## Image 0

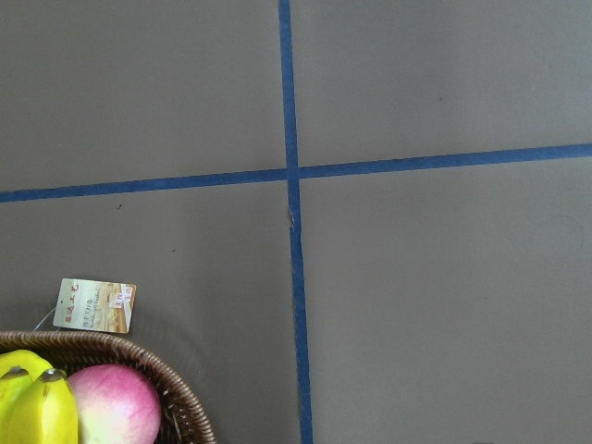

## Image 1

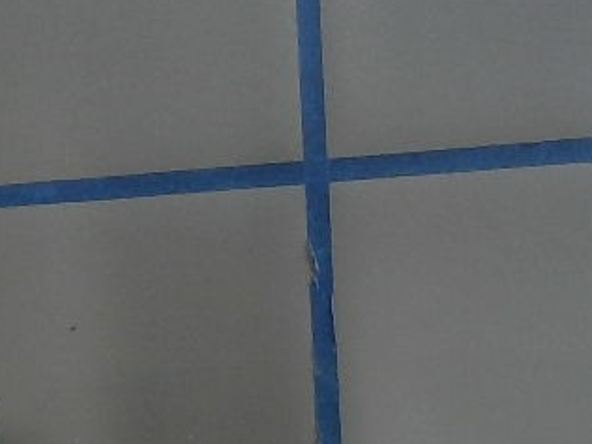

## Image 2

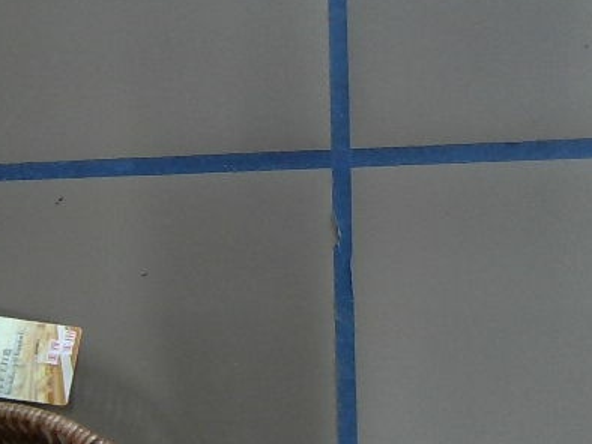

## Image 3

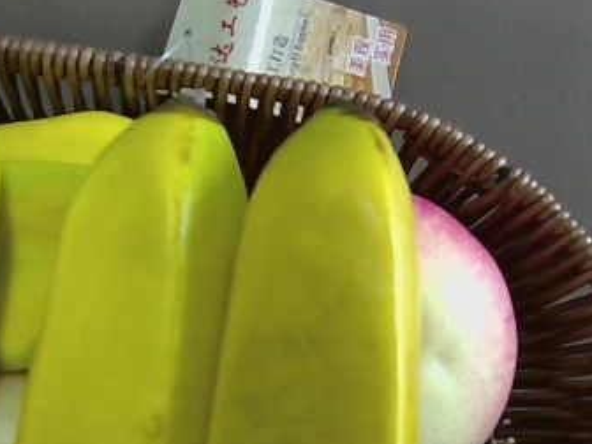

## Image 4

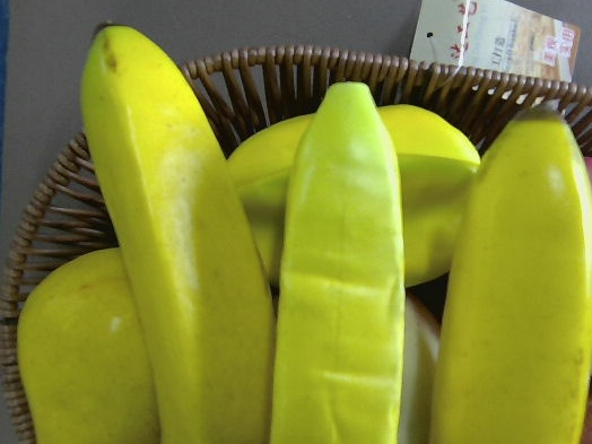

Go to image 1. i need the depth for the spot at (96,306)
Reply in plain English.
Maybe 37.6 cm.
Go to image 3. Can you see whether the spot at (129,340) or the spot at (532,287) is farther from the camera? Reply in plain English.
That's the spot at (532,287).
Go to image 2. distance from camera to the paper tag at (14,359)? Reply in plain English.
I'd estimate 37.9 cm.
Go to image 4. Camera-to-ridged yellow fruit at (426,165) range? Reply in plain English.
Estimated at 17.0 cm.
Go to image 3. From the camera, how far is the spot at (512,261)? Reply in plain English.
Maybe 22.5 cm.
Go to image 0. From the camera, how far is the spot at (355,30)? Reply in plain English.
Looks like 36.6 cm.
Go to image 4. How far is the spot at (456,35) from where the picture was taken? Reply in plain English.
The spot at (456,35) sits about 22.4 cm away.
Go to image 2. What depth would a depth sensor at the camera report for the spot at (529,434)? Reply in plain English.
The depth is 35.0 cm.
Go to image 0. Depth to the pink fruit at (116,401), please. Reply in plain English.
The pink fruit at (116,401) sits about 30.5 cm away.
